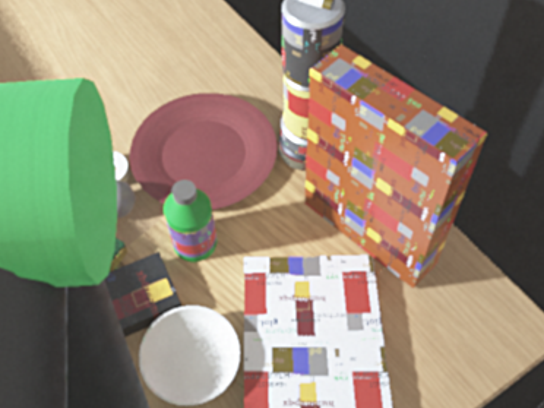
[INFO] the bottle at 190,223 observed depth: 85 centimetres
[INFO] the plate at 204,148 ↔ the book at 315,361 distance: 37 centimetres
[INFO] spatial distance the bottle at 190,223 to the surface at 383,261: 26 centimetres
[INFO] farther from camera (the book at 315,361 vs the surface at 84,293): the book at 315,361
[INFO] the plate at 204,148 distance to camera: 103 centimetres
